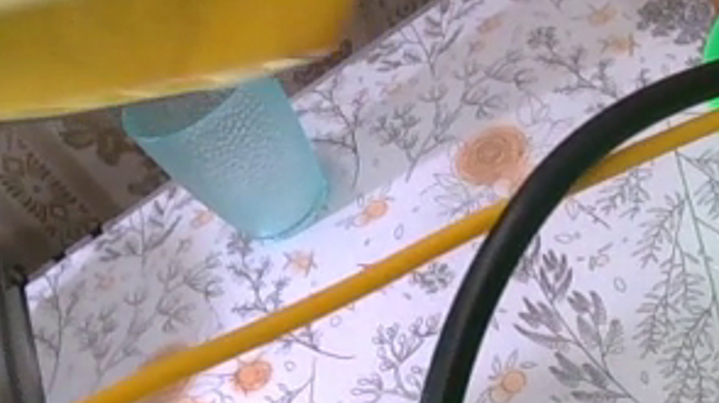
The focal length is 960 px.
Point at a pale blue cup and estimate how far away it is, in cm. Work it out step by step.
Location: (235, 147)
Edge pixels: (191, 193), (286, 98)
Span in pixels = sqrt((286 - 191)**2 + (193 - 98)**2) = 134 px
Physical span ~ 6.8 cm
Depth = focal length * physical span / span in pixels = 960 * 6.8 / 134 = 48.7 cm
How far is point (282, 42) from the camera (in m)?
0.116
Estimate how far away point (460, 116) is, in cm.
52.1
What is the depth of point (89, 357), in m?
0.524
